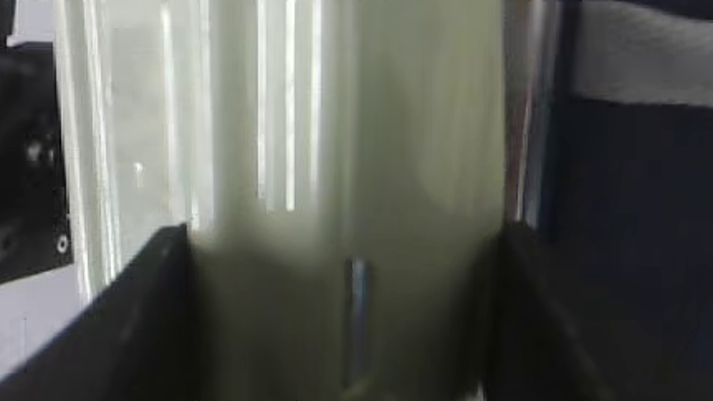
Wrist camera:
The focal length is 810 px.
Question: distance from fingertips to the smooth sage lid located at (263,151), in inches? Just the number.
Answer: 1.3

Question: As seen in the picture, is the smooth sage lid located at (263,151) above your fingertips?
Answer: yes

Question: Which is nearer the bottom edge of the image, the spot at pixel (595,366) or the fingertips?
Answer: the spot at pixel (595,366)

